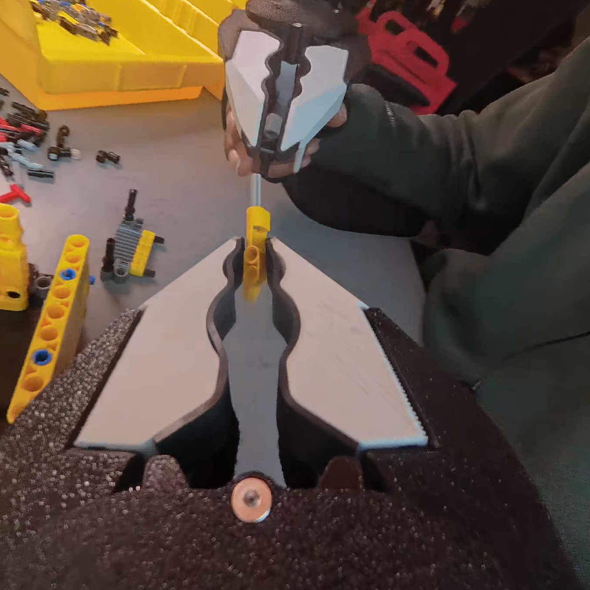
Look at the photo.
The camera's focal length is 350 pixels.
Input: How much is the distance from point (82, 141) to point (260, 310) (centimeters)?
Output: 20.3
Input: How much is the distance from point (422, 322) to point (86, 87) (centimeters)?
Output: 34.6
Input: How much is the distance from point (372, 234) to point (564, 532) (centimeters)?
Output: 27.0
